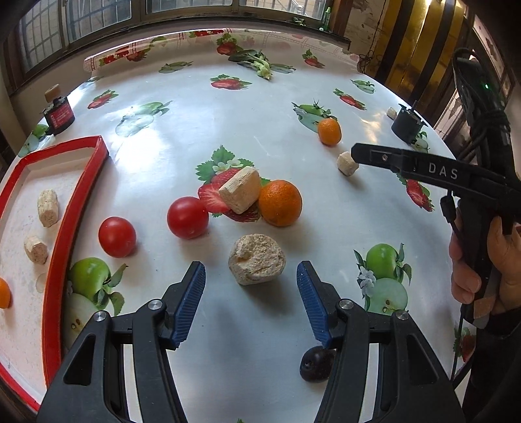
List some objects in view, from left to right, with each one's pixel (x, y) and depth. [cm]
1. red tomato: [117, 237]; 12.2 cm
2. red tomato: [188, 217]; 13.7 cm
3. beige chunk: [239, 193]; 15.2 cm
4. beige chunk: [254, 258]; 12.4 cm
5. green vegetable: [257, 60]; 36.4 cm
6. orange fruit: [280, 202]; 14.6 cm
7. black oval fruit: [316, 364]; 9.5 cm
8. orange fruit: [329, 129]; 22.2 cm
9. beige chunk: [345, 163]; 20.1 cm

